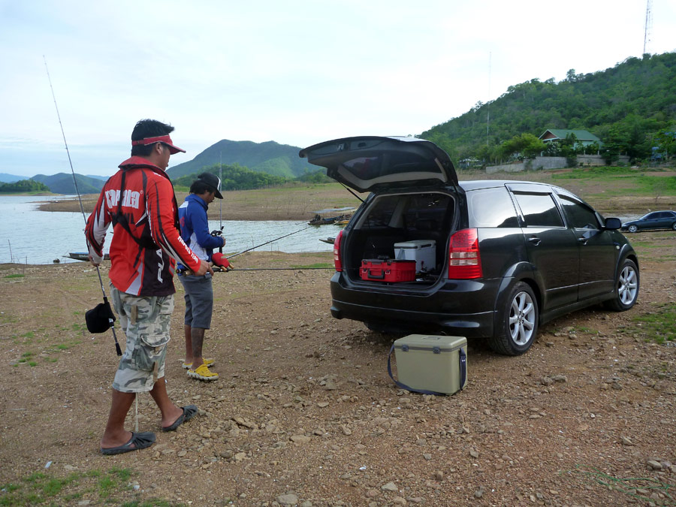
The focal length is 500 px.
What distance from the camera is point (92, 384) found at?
14.5 feet

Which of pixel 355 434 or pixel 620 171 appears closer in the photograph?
pixel 355 434

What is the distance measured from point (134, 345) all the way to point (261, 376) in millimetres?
1563

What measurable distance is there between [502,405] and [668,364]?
1610 millimetres

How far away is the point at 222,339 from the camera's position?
5785 millimetres

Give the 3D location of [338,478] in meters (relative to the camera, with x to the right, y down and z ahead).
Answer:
(0.00, 1.19, 2.64)

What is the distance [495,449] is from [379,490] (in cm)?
76

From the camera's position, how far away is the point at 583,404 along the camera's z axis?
3.39 m

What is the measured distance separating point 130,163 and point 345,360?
2600mm

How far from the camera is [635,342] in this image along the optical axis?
4633 mm

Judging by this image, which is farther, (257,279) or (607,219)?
(257,279)

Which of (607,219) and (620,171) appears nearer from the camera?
(607,219)

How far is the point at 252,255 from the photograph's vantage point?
15641 mm

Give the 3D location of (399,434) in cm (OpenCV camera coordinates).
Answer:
(39, 113, 312)

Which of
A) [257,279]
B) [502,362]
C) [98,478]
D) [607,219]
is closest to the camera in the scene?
[98,478]

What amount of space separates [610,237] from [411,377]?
3550 millimetres

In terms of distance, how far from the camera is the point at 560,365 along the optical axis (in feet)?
13.7

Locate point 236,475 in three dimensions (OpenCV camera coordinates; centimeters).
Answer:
(-55, 120, 272)

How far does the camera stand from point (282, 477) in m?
2.69

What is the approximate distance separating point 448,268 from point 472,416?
1253 millimetres

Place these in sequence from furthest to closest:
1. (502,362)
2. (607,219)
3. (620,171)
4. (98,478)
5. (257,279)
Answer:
1. (620,171)
2. (257,279)
3. (607,219)
4. (502,362)
5. (98,478)

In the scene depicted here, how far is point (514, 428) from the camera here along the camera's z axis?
309 centimetres

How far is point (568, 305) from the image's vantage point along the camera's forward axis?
5.09 metres
